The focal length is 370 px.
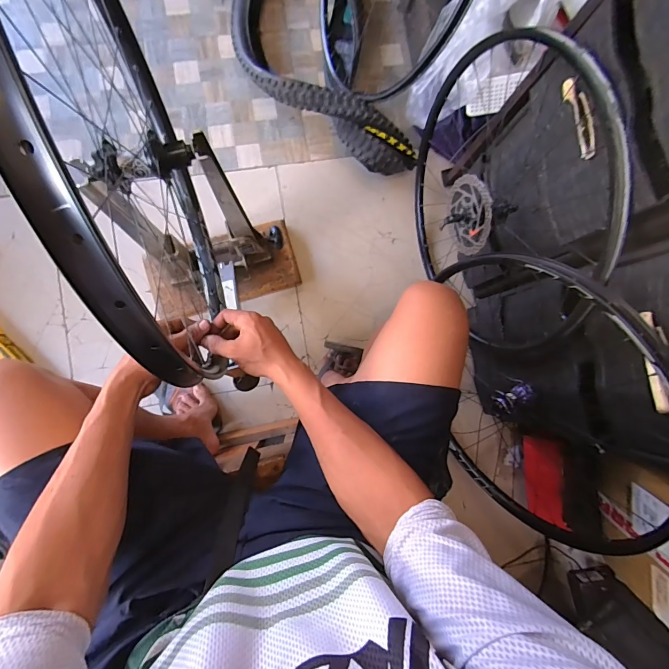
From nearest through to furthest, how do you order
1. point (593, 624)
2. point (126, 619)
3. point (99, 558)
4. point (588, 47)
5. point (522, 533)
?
point (99, 558) → point (126, 619) → point (588, 47) → point (593, 624) → point (522, 533)

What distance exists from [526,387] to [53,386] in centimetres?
78.8

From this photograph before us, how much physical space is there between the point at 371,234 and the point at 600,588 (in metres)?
0.973

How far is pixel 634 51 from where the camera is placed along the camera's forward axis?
1.555ft

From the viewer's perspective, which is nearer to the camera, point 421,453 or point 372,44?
point 421,453

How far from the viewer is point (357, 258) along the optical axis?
104.2cm

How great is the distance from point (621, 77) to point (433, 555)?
24.56 inches

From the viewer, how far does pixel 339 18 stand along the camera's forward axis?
106.4cm

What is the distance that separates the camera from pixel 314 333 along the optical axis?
1013mm

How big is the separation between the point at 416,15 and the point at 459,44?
0.461 m

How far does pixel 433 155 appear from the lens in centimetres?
104.2

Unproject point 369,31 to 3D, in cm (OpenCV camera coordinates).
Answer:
(10.3, -89.0, 108.2)

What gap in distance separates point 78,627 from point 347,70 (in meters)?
1.233

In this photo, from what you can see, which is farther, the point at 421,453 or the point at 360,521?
the point at 421,453

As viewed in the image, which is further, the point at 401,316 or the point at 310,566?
the point at 401,316

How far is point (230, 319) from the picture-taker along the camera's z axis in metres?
0.513

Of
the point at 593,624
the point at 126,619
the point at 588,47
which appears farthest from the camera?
the point at 593,624

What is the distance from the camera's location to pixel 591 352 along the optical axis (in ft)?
2.103

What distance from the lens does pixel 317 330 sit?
1.014 metres

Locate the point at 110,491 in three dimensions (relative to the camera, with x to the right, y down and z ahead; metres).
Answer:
(-0.229, 0.161, 0.378)

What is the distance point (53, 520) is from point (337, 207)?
0.935 m

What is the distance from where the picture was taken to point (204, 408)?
89.9cm

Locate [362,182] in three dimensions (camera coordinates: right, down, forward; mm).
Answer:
(78, -432, 1046)
